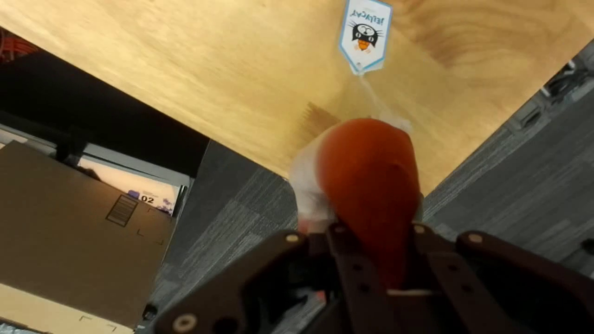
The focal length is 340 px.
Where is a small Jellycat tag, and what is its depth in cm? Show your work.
Pixel: (368, 13)
Endpoints: (341, 33), (386, 41)
Apparent size = √((386 − 341)² + (41 − 33)²) = 46 px
Actual size ≈ 3.3 cm
Depth = focal length × actual size ÷ apparent size = 340 × 3.3 ÷ 46 = 24.4 cm
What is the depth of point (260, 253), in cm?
11.1
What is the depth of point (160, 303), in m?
1.74
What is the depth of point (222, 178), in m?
1.29
